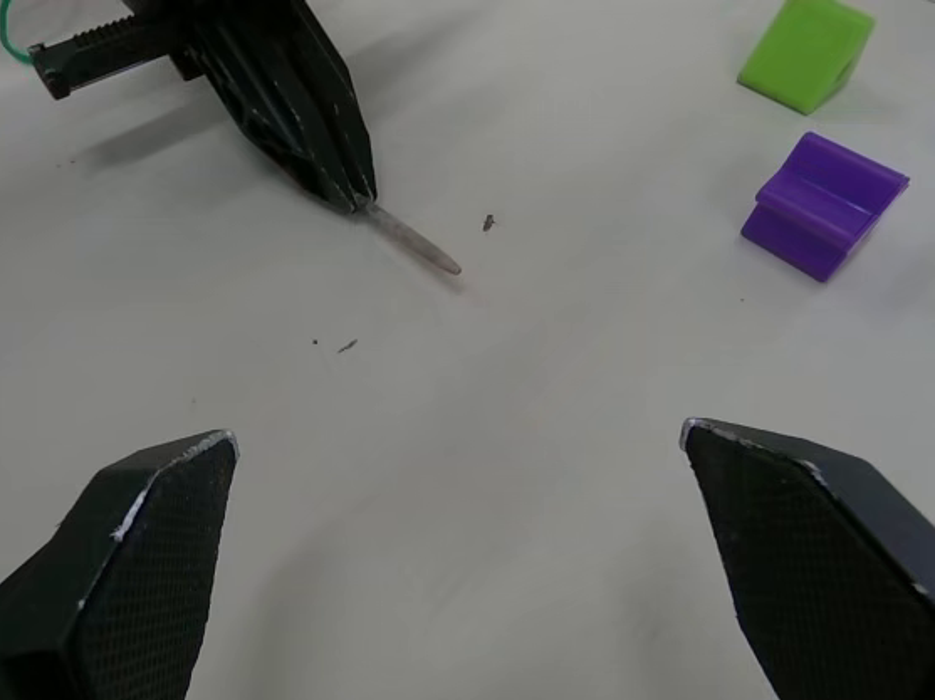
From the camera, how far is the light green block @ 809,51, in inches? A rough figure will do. 9
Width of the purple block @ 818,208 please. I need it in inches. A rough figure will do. 1
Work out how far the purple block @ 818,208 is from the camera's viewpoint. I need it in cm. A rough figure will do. 18
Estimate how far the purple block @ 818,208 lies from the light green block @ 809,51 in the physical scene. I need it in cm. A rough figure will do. 8
